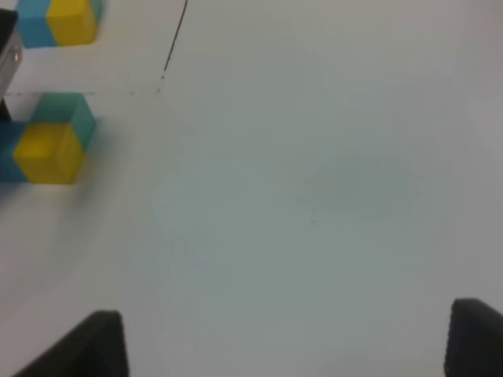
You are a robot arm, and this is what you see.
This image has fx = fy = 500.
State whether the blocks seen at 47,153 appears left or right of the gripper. left
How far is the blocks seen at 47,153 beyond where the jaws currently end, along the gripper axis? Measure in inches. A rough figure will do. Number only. 12
